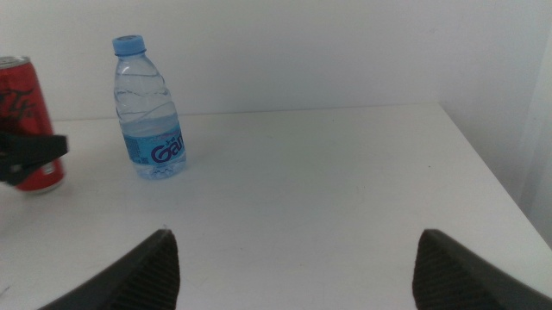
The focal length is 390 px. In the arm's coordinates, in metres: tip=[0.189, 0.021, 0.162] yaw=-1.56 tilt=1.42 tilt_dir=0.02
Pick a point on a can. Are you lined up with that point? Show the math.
Can: pixel (30, 121)
Going straight down, the gripper lands: below the image
Gap right in the image ~ -0.279 m
Gap up in the image ~ 0.300 m
Image right, in the arm's axes = (cos(yaw), sin(yaw)) = (cos(-1.56), sin(-1.56)) = (0.011, -1.000)
Image up, in the arm's axes = (-sin(yaw), cos(yaw)) = (1.000, 0.011)
Move = gap right * image right + gap up * image up = -0.279 * (0.011, -1.000) + 0.300 * (1.000, 0.011) = (0.297, 0.282) m
Goal = tip + move = (0.189, 0.021) + (0.297, 0.282) = (0.486, 0.303) m
Distance to move = sqrt(0.297**2 + 0.282**2) = 0.410 m
Lined up (within 0.02 m)? 0.410 >= 0.02, so no
